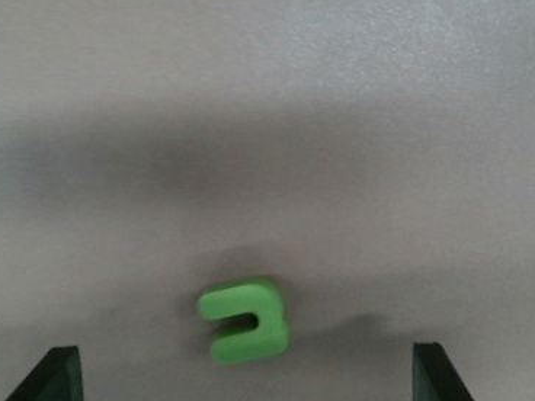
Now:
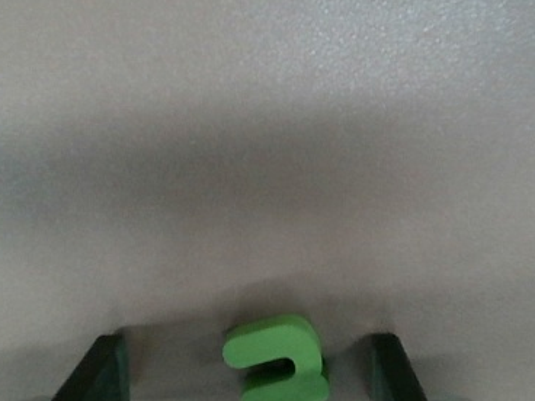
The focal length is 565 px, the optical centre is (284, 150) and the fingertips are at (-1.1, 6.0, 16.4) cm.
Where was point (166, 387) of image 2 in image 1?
[145, 337]
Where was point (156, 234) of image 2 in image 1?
[142, 207]
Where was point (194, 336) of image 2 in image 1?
[172, 292]
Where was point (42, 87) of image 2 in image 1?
[52, 73]
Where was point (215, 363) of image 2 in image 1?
[190, 316]
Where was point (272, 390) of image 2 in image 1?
[238, 339]
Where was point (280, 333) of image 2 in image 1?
[248, 291]
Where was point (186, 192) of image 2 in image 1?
[172, 169]
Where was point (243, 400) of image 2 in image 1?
[213, 347]
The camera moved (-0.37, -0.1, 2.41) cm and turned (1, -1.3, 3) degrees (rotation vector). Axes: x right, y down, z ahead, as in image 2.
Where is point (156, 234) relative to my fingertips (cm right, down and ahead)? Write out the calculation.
Match in image 1: (142, 207)
Lens distortion: small, but the parallax is too slight for a reliable depth
Depth ≈ 14.8 cm
Right of the camera = (x - centre x) * depth / focal length = (156 - 284) * 14.8 / 565 = -3.4 cm
Down from the camera = (y - centre y) * depth / focal length = (234 - 150) * 14.8 / 565 = 2.2 cm
Offset = (right, down, depth) - fingertips = (-3.4, 2.2, 14.8) - (-1.1, 6.0, 16.4) = (-2.3, -3.8, -1.6) cm
Between the fingers? no
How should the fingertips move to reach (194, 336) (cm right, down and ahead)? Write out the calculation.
Match in image 1: (172, 292)
Lens distortion: small
Corrected for the turn = (172, 292) rotated by (-1, 1.3, -3) degrees = (193, 307)
Disparity in y = 307 - 336 = -29 px
Pixels from centre = 307 - 150 = 157 px
Depth = (focal length * move down - pixels from centre * move ahead) / disparity = (565 * (-0.1) - 157 * 2.41) / (-29) = (-56.5 - 378.37) / (-29) = -434.87 / (-29) = 15.0 cm
Right of the camera = (x - centre x) * depth / focal length = (194 - 284) * 15.0 / 565 = -2.4 cm
Down from the camera = (y - centre y) * depth / focal length = (336 - 150) * 15.0 / 565 = 4.9 cm
Offset = (right, down, depth) - fingertips = (-2.4, 4.9, 15.0) - (-1.1, 6.0, 16.4) = (-1.3, -1.1, -1.4) cm
Between the fingers? maybe
